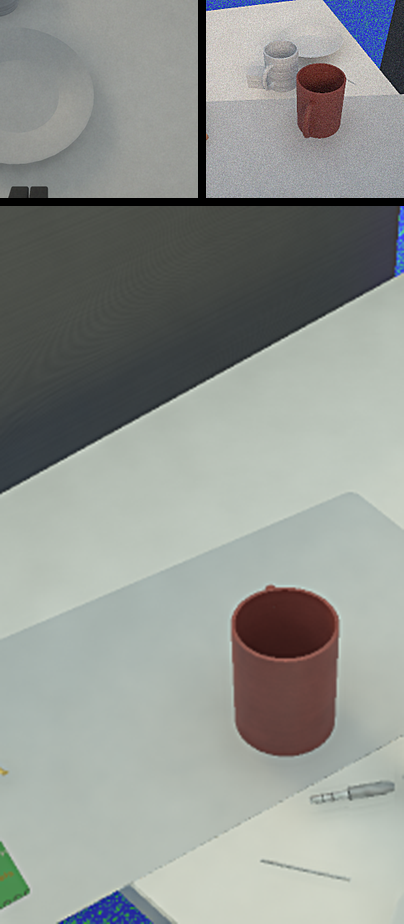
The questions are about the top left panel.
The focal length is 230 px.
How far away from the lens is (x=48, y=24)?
1.044 feet

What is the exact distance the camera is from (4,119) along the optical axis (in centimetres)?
23.1

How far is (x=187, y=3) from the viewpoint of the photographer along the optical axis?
1.401 feet

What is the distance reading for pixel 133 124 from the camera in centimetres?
28.3

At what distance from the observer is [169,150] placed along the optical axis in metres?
0.281

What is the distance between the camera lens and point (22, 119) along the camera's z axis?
238 mm
